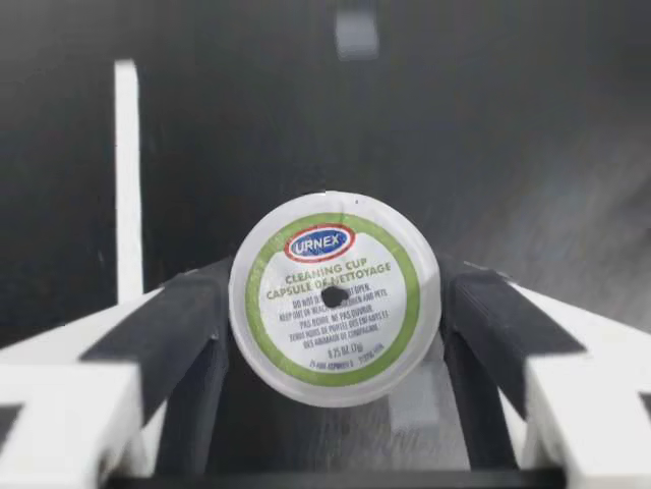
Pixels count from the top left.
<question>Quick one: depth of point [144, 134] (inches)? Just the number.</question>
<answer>10.6</answer>
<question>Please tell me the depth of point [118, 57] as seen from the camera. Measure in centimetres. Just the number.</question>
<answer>27.8</answer>
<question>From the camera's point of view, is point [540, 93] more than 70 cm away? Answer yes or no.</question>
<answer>No</answer>
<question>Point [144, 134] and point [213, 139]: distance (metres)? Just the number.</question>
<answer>0.028</answer>
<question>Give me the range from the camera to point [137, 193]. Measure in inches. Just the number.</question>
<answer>10.3</answer>
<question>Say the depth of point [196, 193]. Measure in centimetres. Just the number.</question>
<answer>26.4</answer>
